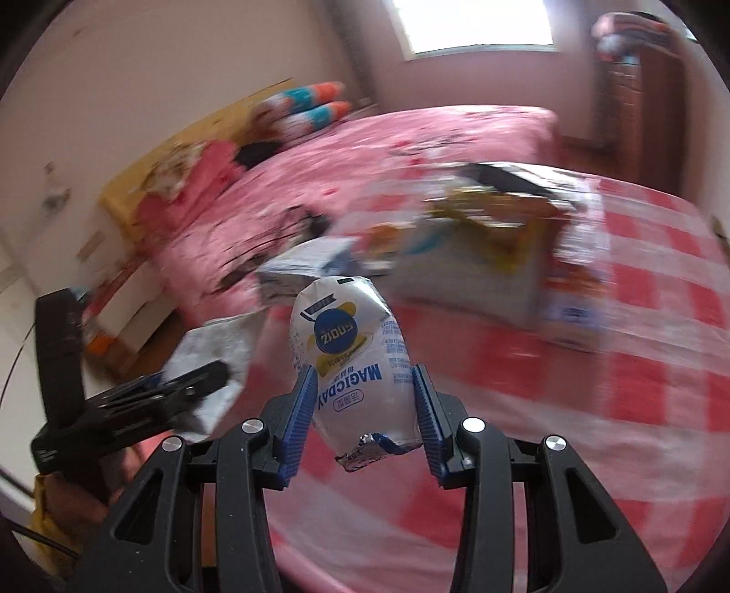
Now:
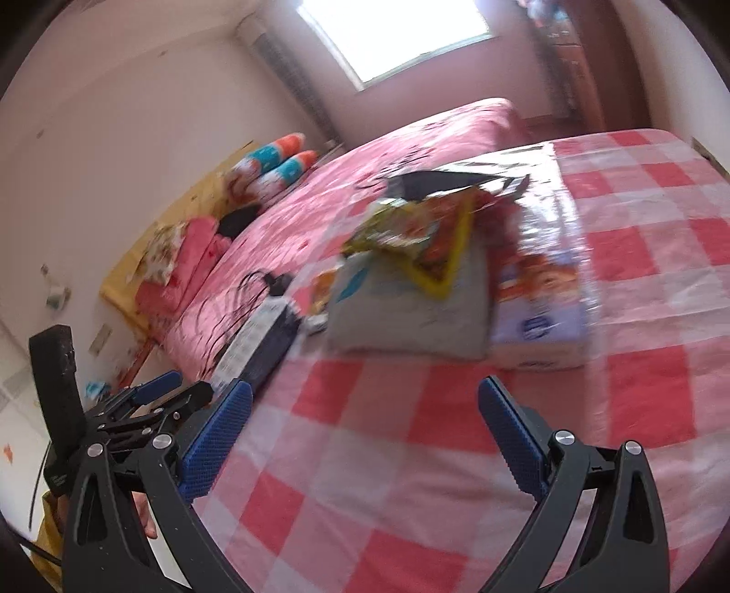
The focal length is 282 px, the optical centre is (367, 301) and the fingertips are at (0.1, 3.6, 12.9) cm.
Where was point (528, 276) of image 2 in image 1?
[570, 278]
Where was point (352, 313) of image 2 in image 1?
[425, 268]
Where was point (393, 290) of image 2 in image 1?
[467, 258]
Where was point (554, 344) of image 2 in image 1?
[584, 331]
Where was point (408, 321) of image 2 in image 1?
[476, 286]
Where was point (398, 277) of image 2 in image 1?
[473, 248]
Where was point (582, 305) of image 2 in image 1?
[601, 311]
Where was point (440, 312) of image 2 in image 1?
[505, 285]
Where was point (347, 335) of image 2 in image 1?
[417, 285]
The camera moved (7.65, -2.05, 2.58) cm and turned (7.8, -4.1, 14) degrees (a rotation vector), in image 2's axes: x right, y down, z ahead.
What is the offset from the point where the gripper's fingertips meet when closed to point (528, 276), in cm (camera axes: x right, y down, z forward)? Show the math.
Same point in image 1: (570, 278)
Lens distortion: too large to triangulate
Depth by eye ≈ 15.1 cm
Right of the camera ≈ 9.8 cm
Down from the camera ≈ -1.5 cm
Offset = (right, down, depth) - fingertips = (9.8, -1.5, 15.1) - (0.1, 3.6, 12.9) = (9.7, -5.1, 2.2) cm
Between the fingers? no
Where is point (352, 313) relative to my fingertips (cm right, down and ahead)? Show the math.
Same point in image 1: (425, 268)
Lens distortion: small
Without the rotation = (425, 268) rotated by (-7.8, 4.1, -14) degrees = (440, 290)
Parallax in x = 440 - 352 = 88 px
Pixels from centre = 440 - 367 = 73 px
Depth = (focal length · move right - pixels from centre · move ahead) / parallax = (282 · 7.65 - 73 · 2.58) / 88 = (2157.3 - 188.34) / 88 = 1968.96 / 88 = 22.4 cm
Right of the camera = (x - centre x) · depth / focal length = (352 - 367) · 22.4 / 282 = -1.2 cm
Down from the camera = (y - centre y) · depth / focal length = (313 - 301) · 22.4 / 282 = 1.0 cm
Offset = (right, down, depth) - fingertips = (-1.2, 1.0, 22.4) - (0.1, 3.6, 12.9) = (-1.3, -2.6, 9.5) cm
Between the fingers? no
